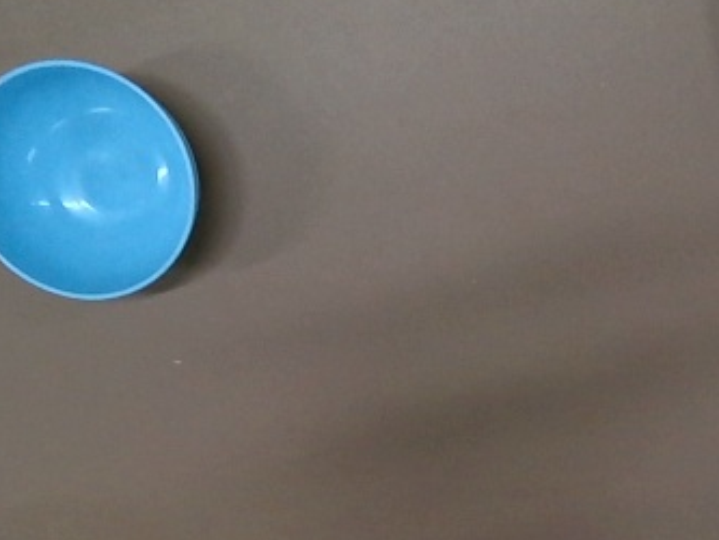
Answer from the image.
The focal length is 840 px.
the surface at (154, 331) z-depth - 57.6 cm
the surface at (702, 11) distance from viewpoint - 49.1 cm
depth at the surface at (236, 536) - 59.7 cm
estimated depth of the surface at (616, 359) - 53.6 cm
